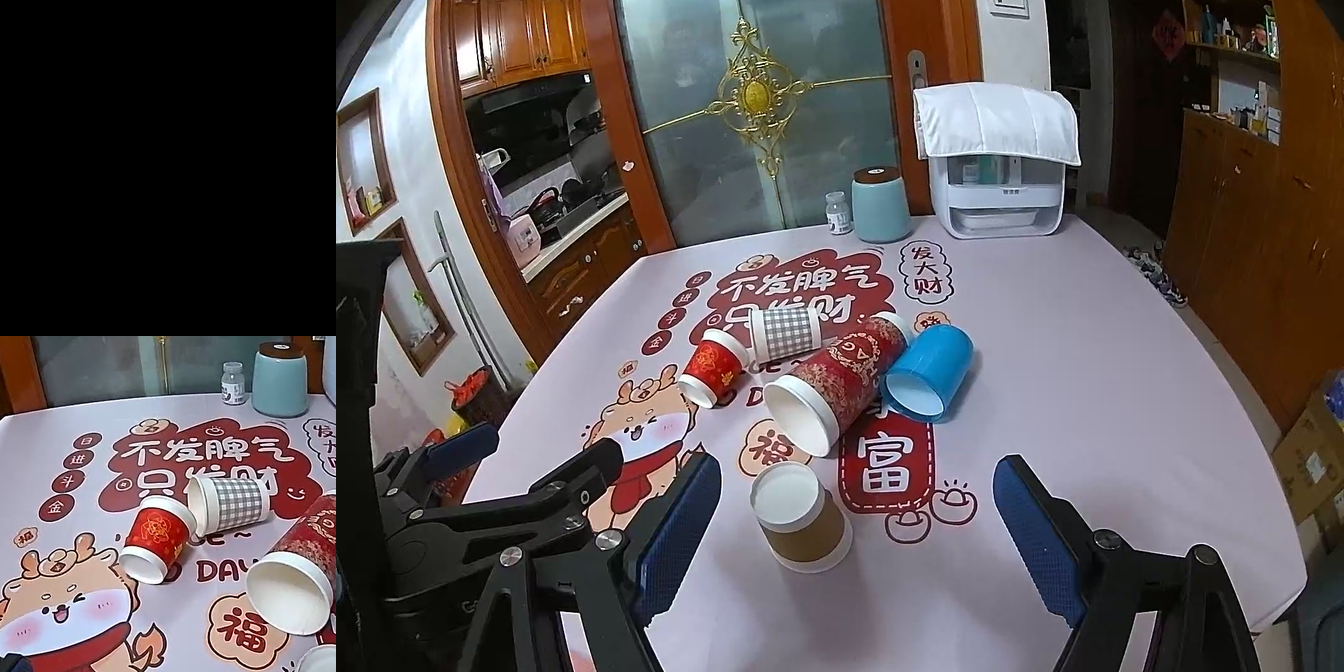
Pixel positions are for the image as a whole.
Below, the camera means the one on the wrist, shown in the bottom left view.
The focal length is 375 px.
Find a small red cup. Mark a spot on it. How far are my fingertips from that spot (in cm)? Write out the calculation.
Where the fingertips would meet: at (186, 650), depth ≈ 13.1 cm
Small red cup: at (156, 539), depth ≈ 38.8 cm
Ahead = object depth - fingertip depth = 38.8 - 13.1 = 25.7 cm
Right of the fingertips ≈ -3.2 cm
Down from the fingertips ≈ -4.9 cm
Total distance = √(ahead² + right² + down²) = √(25.7² + (-3.2)² + (-4.9)²) = 26.4 cm
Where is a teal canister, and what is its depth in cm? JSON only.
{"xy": [279, 381], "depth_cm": 63.6}
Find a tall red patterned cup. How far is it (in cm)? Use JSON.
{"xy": [305, 563], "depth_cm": 31.0}
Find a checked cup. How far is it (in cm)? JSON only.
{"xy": [229, 508], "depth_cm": 42.6}
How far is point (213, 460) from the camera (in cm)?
58.9
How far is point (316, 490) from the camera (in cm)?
51.9
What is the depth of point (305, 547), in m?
0.326
